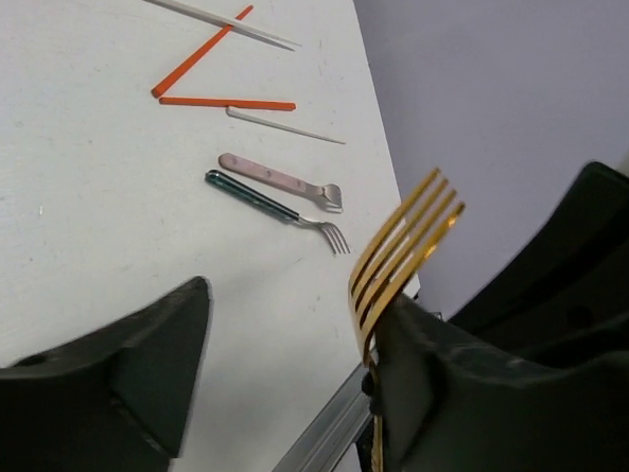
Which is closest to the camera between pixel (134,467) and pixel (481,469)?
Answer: pixel (481,469)
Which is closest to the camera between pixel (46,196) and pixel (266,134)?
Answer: pixel (46,196)
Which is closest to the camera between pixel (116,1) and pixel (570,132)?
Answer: pixel (116,1)
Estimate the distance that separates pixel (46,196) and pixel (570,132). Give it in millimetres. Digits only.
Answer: 689
